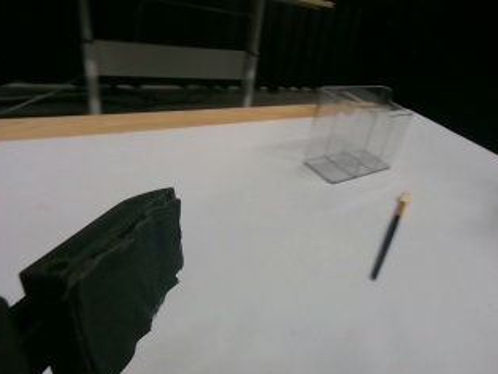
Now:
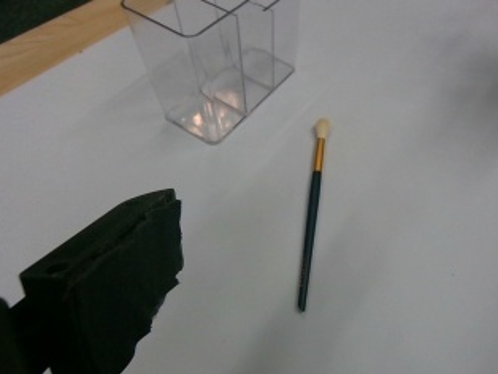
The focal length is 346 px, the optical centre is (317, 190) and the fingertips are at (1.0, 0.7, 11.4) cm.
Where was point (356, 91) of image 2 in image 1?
[430, 190]
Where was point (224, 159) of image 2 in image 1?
[335, 193]
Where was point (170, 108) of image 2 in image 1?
[310, 158]
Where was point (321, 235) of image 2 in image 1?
[393, 249]
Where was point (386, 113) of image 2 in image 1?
[450, 207]
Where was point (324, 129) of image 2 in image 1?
[406, 198]
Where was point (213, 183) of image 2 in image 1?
[325, 201]
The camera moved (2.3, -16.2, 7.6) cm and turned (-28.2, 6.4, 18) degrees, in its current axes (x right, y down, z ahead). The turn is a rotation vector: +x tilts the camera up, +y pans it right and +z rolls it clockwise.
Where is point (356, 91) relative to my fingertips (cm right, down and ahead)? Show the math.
In image 1: (430, 190)
Lens distortion: small
Corrected for the turn = (430, 190) rotated by (28.2, -6.4, -18) degrees = (367, -26)
Shift in y = -26 - 91 = -117 px
Pixels from centre = -26 - 190 = -216 px
Depth = (focal length * move down - pixels from centre * move ahead) / shift = (346 * (-16.2) - (-216) * 7.6) / (-117) = (-5605.2 - (-1641.6)) / (-117) = -3963.6 / (-117) = 33.9 cm
Right of the camera = (x - centre x) * depth / focal length = (356 - 317) * 33.9 / 346 = 3.8 cm
Down from the camera = (y - centre y) * depth / focal length = (91 - 190) * 33.9 / 346 = -9.7 cm
Offset = (right, down, depth) - fingertips = (3.8, -9.7, 33.9) - (1.0, 0.7, 11.4) = (2.8, -10.4, 22.5) cm
Would the fingertips close on that exact spot? no
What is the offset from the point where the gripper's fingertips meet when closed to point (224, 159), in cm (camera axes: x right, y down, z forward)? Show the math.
In image 1: (335, 193)
Lens distortion: small
Corrected for the turn = (335, 193) rotated by (28.2, -6.4, -18) degrees = (266, 11)
Shift in y = 11 - 159 = -148 px
Pixels from centre = 11 - 190 = -179 px
Depth = (focal length * move down - pixels from centre * move ahead) / shift = (346 * (-16.2) - (-179) * 7.6) / (-148) = (-5605.2 - (-1360.4)) / (-148) = -4244.8 / (-148) = 28.7 cm
Right of the camera = (x - centre x) * depth / focal length = (224 - 317) * 28.7 / 346 = -7.7 cm
Down from the camera = (y - centre y) * depth / focal length = (159 - 190) * 28.7 / 346 = -2.6 cm
Offset = (right, down, depth) - fingertips = (-7.7, -2.6, 28.7) - (1.0, 0.7, 11.4) = (-8.7, -3.3, 17.3) cm
Would the fingertips close on that exact spot? no
